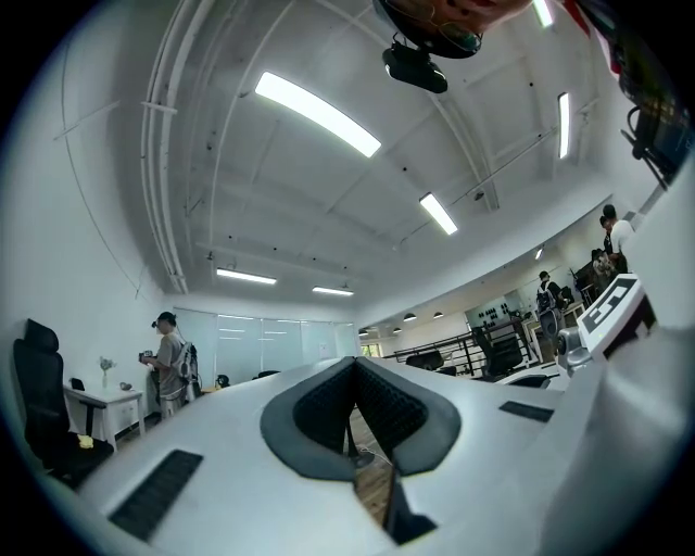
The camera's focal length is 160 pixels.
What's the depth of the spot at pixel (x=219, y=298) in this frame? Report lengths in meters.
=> 3.281
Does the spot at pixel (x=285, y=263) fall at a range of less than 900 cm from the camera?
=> Yes
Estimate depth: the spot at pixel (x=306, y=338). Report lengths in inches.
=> 169.2
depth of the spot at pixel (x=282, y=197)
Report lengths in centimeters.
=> 252.7
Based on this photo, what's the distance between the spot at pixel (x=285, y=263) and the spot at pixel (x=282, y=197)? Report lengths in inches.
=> 65.6
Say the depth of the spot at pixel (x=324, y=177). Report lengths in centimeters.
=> 238.4
